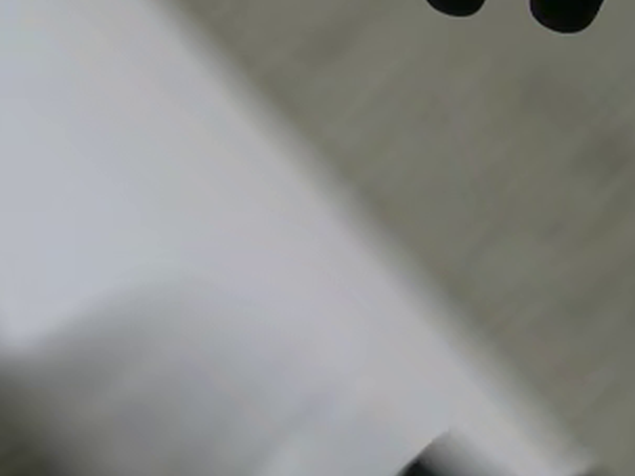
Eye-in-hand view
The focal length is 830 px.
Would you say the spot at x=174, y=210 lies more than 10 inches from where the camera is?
Yep
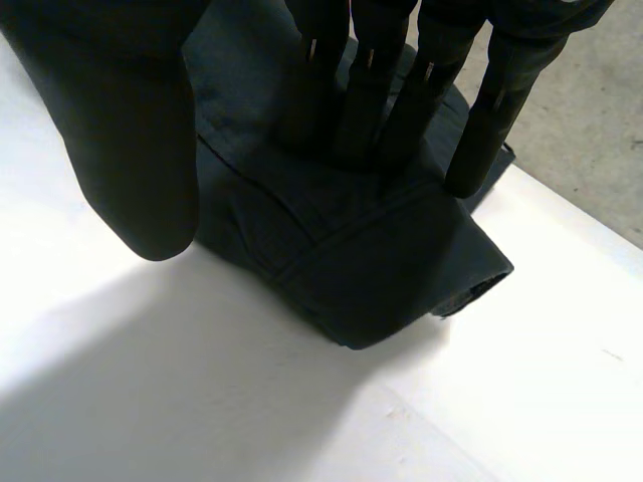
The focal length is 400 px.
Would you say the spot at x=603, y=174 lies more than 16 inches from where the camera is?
Yep
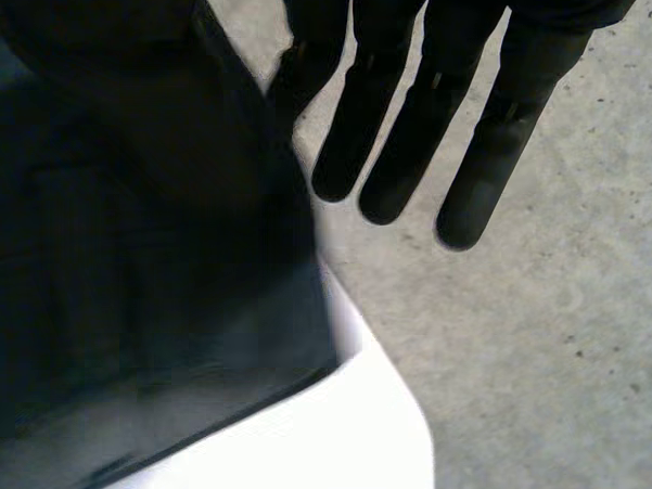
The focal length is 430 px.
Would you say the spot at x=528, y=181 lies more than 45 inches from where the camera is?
Nope
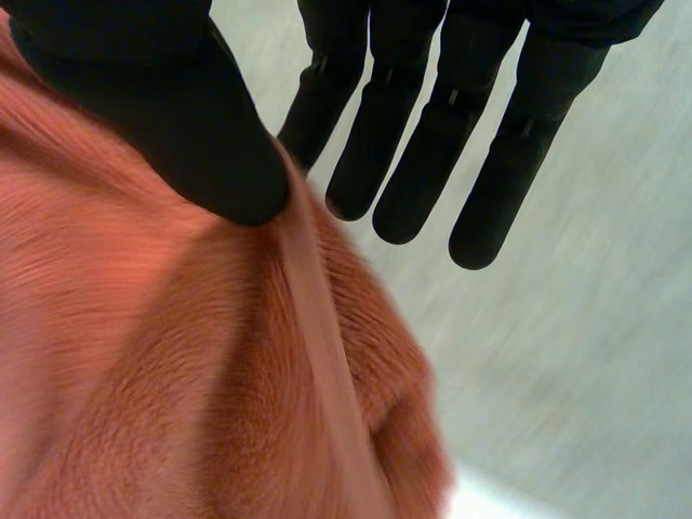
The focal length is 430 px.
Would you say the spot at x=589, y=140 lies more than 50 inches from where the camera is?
Nope
